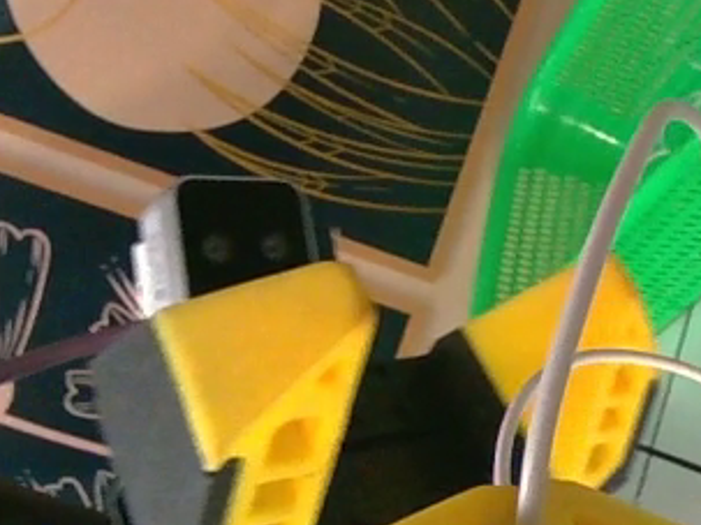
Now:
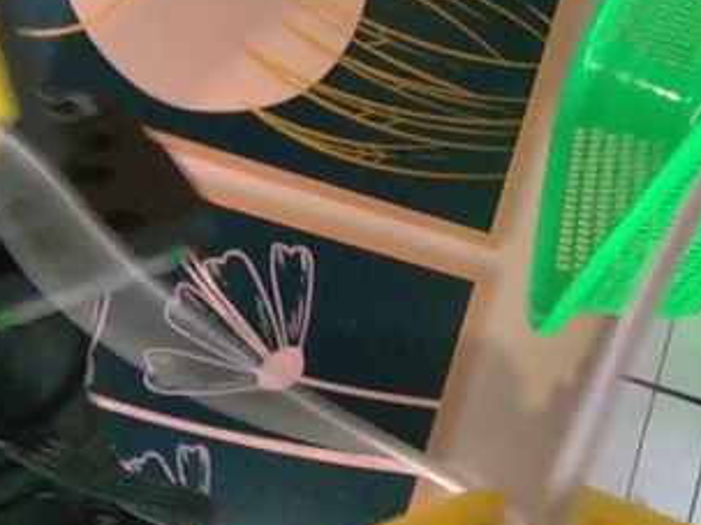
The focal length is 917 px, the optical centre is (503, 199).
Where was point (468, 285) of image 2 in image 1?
[403, 317]
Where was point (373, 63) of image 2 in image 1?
[320, 91]
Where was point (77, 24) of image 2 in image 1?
[16, 34]
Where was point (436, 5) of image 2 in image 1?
[385, 38]
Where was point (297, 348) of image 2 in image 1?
hidden
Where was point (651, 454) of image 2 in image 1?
hidden
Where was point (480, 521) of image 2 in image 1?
on the gripper
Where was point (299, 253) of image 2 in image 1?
hidden
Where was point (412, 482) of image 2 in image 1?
hidden
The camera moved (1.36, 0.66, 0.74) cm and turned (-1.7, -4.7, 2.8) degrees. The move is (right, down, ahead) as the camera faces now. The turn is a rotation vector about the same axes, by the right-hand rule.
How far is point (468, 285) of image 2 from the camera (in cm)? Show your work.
Same point in image 1: (403, 317)
Lens distortion: small
Without the rotation = (403, 317) rotated by (1.7, 4.7, -2.8) degrees = (484, 292)
Disparity in x = 484 - 468 = 16 px
Pixels from centre = 484 - 503 = -19 px
Depth = (focal length · move right - pixels from centre · move ahead) / disparity = (917 · 1.36 - (-19) · 0.74) / 16 = (1247.12 - (-14.06)) / 16 = 1261.18 / 16 = 78.8 cm
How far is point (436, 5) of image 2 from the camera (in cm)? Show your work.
Same point in image 1: (385, 38)
Lens distortion: small
Without the rotation = (385, 38) rotated by (1.7, 4.7, -2.8) degrees = (452, 15)
Disparity in x = 452 - 436 = 16 px
Pixels from centre = 452 - 503 = -51 px
Depth = (focal length · move right - pixels from centre · move ahead) / disparity = (917 · 1.36 - (-51) · 0.74) / 16 = (1247.12 - (-37.74)) / 16 = 1284.86 / 16 = 80.3 cm
